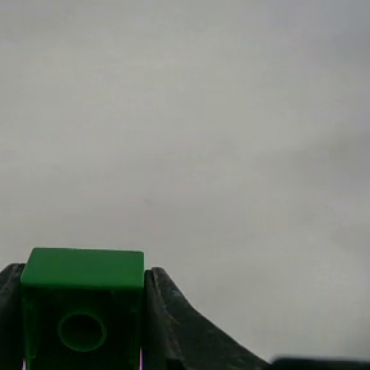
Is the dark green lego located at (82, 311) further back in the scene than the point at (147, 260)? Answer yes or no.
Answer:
no
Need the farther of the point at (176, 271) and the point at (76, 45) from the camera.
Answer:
point at (176, 271)
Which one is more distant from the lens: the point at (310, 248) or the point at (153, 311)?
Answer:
point at (310, 248)
